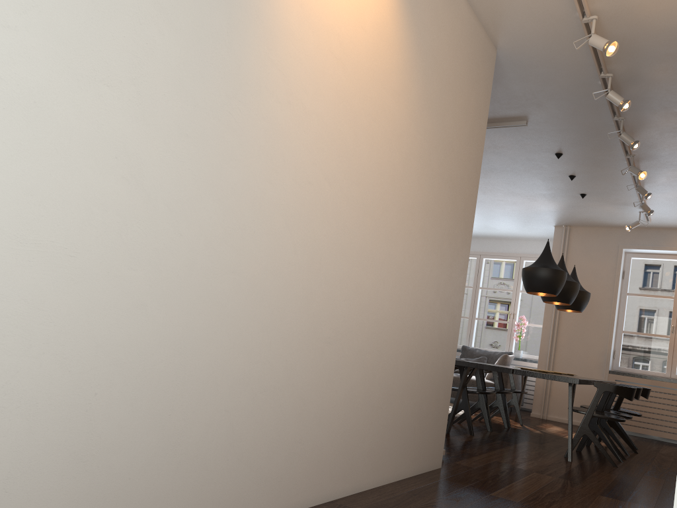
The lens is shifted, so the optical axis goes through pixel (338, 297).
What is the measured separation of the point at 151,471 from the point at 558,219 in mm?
7534

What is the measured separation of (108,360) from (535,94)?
4.01 meters

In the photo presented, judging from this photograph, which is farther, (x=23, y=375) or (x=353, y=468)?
(x=353, y=468)

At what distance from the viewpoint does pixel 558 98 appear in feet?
14.8

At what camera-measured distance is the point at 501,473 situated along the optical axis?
3838 mm

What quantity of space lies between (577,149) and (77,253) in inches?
201

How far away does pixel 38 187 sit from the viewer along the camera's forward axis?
1378 millimetres

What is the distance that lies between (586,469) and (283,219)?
140 inches

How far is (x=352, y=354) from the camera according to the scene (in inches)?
105

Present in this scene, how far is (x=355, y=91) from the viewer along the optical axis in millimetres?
2498

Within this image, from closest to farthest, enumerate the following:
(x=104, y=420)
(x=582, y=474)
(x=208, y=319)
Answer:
(x=104, y=420)
(x=208, y=319)
(x=582, y=474)

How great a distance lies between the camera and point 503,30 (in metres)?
3.68

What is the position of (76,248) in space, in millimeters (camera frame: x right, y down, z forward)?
(-660, -125, 1473)

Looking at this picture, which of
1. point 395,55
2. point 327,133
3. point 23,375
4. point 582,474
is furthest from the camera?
point 582,474

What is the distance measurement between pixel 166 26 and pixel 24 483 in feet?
4.15

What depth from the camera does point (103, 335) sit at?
1562 millimetres

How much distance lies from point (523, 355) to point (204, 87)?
8.55 m

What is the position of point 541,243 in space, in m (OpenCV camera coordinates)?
(3.33, -0.90, 9.56)

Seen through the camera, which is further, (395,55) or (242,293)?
(395,55)

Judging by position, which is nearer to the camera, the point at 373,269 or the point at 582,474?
the point at 373,269

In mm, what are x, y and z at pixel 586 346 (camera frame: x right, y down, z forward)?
(3447, 670, 8117)

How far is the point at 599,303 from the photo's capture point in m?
8.10

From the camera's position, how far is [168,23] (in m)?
1.65
